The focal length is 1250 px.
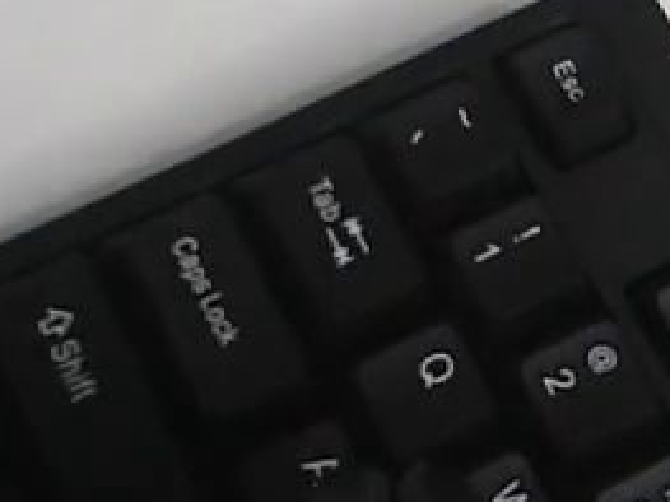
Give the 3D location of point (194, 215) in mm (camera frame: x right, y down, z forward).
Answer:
(-18, -5, 165)

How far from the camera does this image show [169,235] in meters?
0.164

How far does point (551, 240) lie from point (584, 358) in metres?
0.016

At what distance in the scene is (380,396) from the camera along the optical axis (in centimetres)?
15.6

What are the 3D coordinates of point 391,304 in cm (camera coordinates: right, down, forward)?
(0.7, 0.7, 16.1)

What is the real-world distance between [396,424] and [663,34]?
0.229 ft

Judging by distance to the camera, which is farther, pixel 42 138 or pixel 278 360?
pixel 42 138

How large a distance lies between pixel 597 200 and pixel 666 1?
49 millimetres

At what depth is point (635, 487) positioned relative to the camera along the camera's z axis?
0.153m

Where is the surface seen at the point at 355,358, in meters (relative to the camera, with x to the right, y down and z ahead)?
(0.003, 0.014, 0.159)

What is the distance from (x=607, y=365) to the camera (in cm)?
15.9

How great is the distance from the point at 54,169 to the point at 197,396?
0.157 ft

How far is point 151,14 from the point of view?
195 millimetres

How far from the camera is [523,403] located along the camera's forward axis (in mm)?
158

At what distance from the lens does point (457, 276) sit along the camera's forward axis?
0.534 ft

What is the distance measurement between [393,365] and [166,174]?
0.041 metres

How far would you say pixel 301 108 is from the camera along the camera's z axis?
17.3 cm

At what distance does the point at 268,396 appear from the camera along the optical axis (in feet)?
0.514

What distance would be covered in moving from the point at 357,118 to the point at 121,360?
46 millimetres
